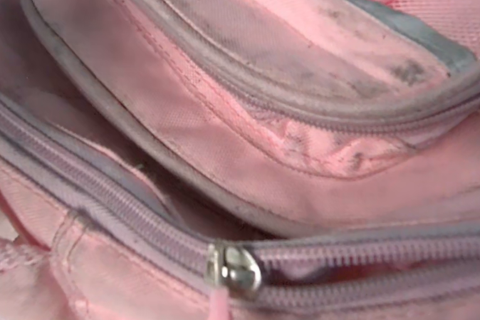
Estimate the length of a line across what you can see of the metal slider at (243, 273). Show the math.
Real size ≈ 1.2 cm
Endpoints: (211, 255), (262, 285)
Size in pixels = √((262 - 211)² + (285 - 255)²) = 59 px
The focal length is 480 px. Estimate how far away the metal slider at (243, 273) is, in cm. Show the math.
Distance from the camera = focal length · real size / size in pixels = 480 · 1.2 / 59 = 9.8 cm
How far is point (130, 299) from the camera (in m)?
0.115
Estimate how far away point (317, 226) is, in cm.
12.6
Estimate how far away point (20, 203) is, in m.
0.135
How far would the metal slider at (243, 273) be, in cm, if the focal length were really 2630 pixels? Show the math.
Distance from the camera = focal length · real size / size in pixels = 2630 · 1.2 / 59 = 53.5 cm
